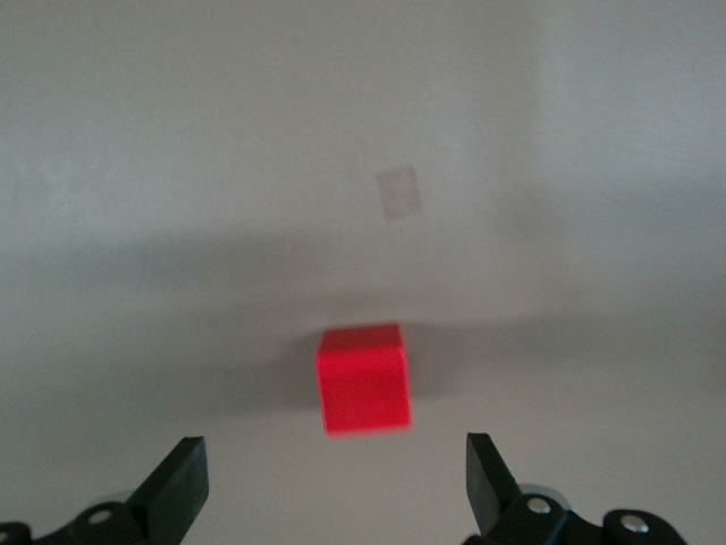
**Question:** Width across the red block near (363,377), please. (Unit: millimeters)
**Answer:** I'd say 50 mm.

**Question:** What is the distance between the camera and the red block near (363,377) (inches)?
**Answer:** It's roughly 9.4 in from the lens.

